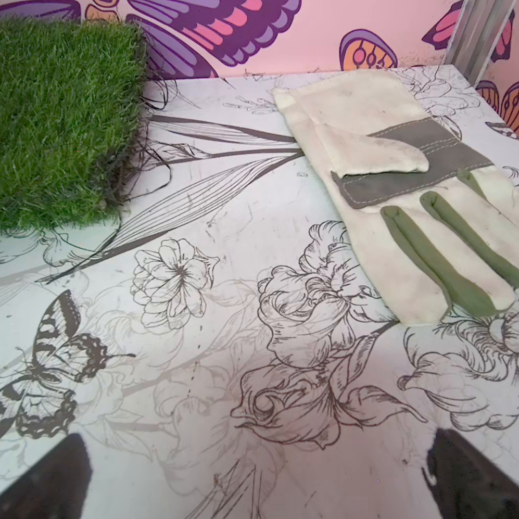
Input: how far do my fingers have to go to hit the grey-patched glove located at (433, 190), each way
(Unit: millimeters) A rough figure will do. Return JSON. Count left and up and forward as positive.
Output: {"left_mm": -123, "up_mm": 13, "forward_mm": 182}
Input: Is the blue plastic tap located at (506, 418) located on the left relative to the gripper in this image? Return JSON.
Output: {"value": null}
